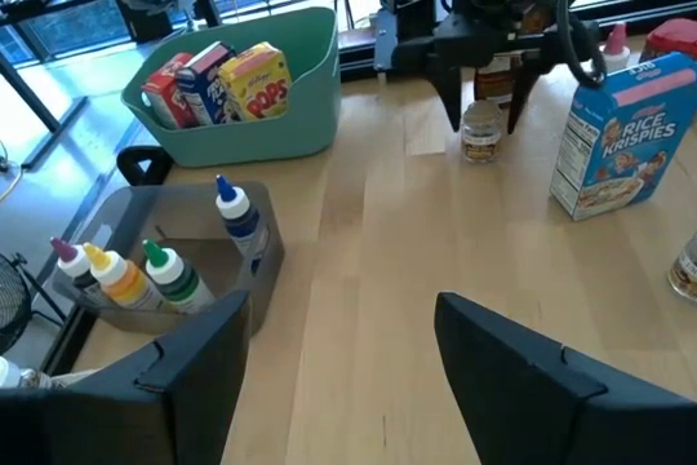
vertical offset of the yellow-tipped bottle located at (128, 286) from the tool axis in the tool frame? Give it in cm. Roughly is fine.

Down: 11 centimetres.

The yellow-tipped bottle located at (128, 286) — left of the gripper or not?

Yes.

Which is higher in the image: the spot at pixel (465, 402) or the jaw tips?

The jaw tips.

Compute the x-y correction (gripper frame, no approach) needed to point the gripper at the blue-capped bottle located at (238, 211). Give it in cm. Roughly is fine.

Left: 7 centimetres / down: 5 centimetres.

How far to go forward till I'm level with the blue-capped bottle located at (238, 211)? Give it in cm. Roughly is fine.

27 centimetres.

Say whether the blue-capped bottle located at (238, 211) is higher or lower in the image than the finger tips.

Higher.

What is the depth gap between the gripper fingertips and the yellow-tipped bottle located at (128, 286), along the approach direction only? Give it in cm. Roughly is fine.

24 centimetres.

